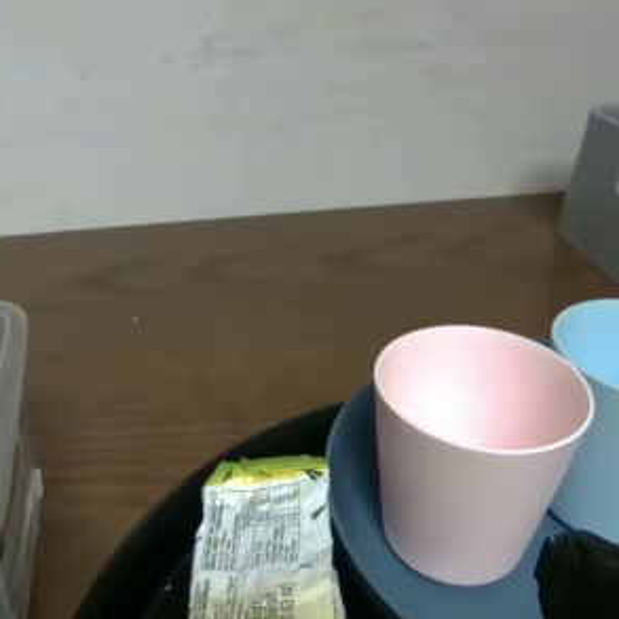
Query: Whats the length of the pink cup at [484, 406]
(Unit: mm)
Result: 100 mm.
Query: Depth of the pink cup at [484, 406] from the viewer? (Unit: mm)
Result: 285 mm.
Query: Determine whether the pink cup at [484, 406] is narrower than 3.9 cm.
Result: No.
